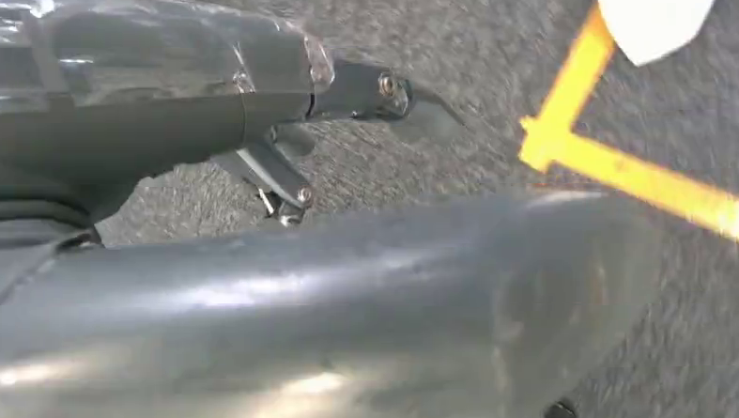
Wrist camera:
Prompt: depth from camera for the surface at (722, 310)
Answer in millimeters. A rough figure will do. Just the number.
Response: 436

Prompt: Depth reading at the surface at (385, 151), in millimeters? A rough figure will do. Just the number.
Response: 592

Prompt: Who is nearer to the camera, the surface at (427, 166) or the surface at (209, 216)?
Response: surface at (427, 166)

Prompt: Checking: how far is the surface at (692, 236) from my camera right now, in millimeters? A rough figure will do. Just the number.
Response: 441

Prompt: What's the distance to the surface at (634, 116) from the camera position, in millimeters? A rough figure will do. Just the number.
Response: 454

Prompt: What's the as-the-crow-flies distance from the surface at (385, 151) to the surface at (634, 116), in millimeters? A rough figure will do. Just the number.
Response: 312

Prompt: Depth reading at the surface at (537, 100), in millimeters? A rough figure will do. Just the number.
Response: 497

